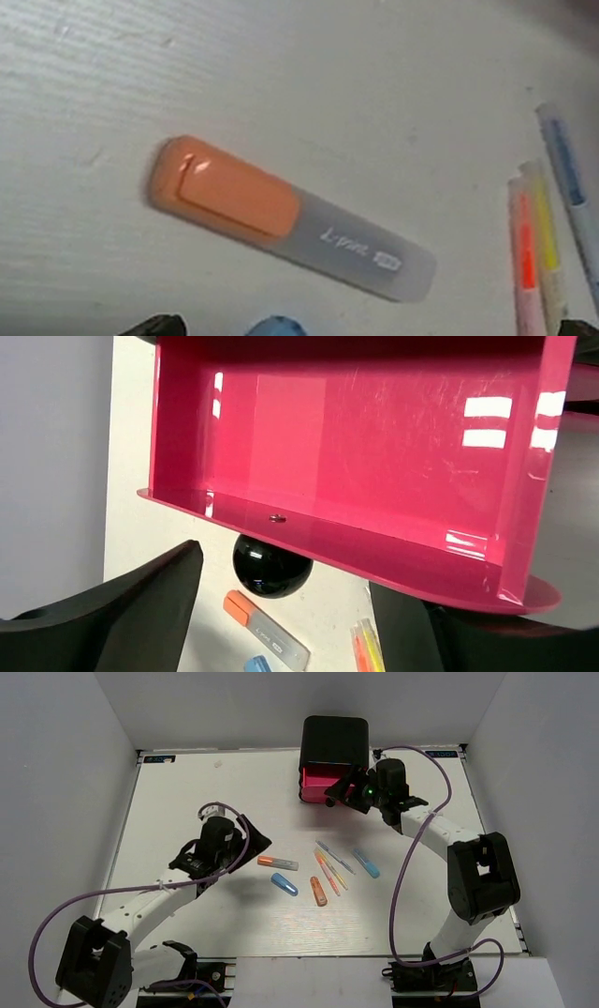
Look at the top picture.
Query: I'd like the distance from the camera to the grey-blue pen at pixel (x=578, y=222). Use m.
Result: 0.351 m
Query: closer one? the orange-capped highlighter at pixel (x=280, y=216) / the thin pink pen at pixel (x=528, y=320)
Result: The orange-capped highlighter
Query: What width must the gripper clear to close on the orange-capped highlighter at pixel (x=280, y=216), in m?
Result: 0.024 m
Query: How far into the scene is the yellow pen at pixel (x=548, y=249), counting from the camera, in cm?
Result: 33.7 cm
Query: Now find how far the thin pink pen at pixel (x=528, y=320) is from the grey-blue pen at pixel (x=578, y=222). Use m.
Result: 0.057 m
